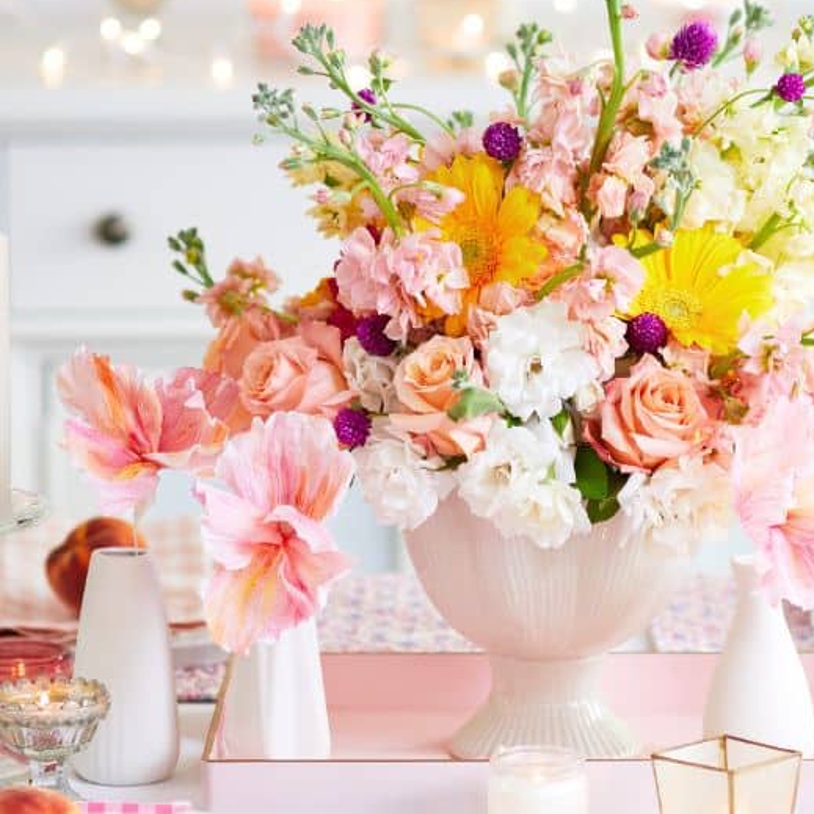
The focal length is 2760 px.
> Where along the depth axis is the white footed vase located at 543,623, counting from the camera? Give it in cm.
174.2 cm
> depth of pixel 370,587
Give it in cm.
242.1 cm
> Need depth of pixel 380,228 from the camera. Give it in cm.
173.3 cm
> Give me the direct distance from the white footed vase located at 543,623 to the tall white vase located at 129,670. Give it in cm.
27.3 cm
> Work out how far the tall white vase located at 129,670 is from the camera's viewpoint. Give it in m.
1.782 m
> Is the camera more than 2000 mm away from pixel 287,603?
Nope
